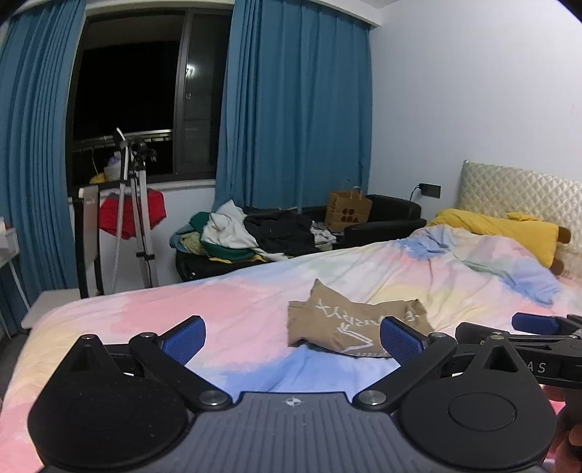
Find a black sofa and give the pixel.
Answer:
(386,215)

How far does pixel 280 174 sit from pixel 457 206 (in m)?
1.287

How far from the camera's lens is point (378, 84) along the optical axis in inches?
79.02

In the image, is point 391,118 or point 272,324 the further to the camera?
point 391,118

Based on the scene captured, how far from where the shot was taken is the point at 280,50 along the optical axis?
5.436 ft

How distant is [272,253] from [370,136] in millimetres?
1530

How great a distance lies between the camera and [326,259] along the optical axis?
3.174 feet

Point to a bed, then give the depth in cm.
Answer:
[153, 313], 57.7 cm

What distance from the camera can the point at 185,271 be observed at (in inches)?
56.39

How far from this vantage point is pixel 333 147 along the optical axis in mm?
2129

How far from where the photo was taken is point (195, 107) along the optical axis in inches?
68.19

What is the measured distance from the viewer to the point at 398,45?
1671mm

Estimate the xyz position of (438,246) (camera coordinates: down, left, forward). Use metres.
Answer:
(-0.021, -0.671, 1.141)

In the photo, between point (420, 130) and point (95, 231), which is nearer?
point (95, 231)

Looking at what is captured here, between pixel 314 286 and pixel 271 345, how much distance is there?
191 mm

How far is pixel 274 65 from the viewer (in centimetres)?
168.8

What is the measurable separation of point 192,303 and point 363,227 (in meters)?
1.119

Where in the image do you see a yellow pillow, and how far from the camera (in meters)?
(509, 229), 1.025 meters

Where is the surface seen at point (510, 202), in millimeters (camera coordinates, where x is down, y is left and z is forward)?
(-266, -1182, 1121)

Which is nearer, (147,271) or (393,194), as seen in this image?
(147,271)
